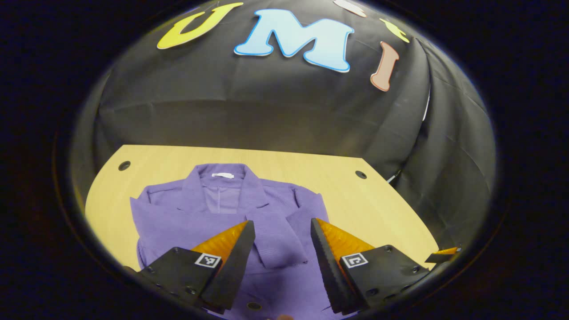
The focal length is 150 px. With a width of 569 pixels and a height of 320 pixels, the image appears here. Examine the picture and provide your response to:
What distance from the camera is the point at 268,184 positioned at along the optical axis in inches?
14.17

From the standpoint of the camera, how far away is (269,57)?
0.31m

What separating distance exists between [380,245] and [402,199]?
32.9cm

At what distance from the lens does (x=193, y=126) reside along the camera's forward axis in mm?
433

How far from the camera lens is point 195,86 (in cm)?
34.4

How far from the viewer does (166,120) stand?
1.288 feet

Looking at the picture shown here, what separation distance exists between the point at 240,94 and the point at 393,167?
2.926 feet

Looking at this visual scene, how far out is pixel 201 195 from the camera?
0.894ft

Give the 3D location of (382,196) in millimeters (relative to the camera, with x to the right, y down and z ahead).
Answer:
(363, 141, 422)

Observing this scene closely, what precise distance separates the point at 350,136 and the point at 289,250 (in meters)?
0.56

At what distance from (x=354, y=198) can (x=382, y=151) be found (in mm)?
436

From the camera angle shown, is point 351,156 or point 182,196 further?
point 351,156

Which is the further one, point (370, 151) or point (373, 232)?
point (370, 151)

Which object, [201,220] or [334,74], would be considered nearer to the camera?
[201,220]

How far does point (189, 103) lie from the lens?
378 millimetres

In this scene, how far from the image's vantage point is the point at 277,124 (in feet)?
1.57

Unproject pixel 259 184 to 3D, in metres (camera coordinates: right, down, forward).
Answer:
(-0.060, 0.060, 0.344)
